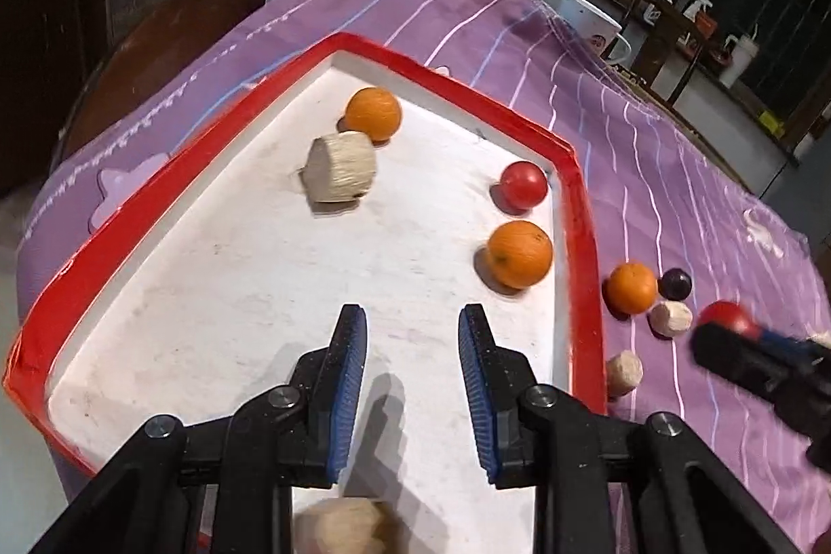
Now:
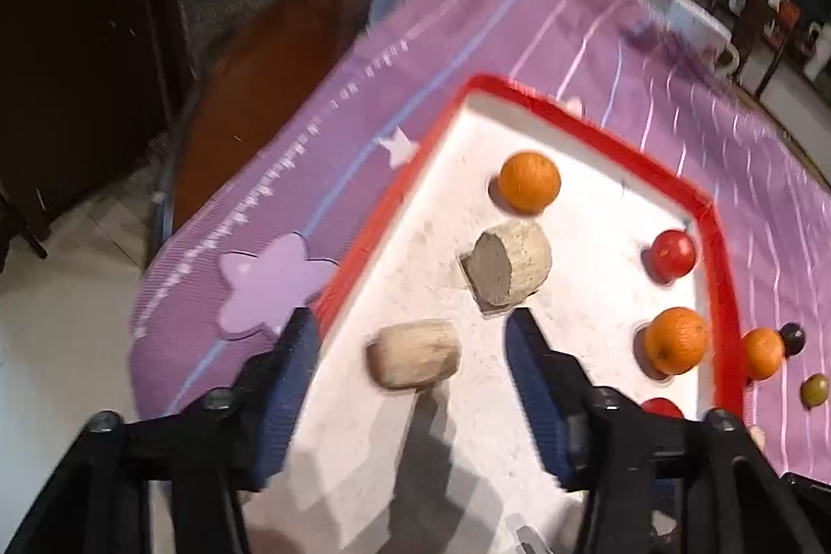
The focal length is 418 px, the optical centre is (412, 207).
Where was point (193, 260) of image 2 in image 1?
[79, 174]
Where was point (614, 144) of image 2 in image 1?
[467, 94]
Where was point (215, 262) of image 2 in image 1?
[96, 176]
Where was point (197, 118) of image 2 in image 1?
[102, 75]
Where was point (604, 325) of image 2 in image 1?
[440, 237]
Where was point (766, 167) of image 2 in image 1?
[655, 143]
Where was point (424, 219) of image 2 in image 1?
[272, 141]
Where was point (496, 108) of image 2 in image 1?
[357, 66]
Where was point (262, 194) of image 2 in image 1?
[142, 126]
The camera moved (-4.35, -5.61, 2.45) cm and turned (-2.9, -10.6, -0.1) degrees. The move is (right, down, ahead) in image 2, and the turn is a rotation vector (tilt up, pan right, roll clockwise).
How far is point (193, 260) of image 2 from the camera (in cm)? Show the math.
In image 1: (79, 174)
Lens distortion: too large to triangulate
Depth: about 18.9 cm
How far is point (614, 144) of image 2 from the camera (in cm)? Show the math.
In image 1: (467, 94)
Lens distortion: too large to triangulate
Depth: about 26.1 cm
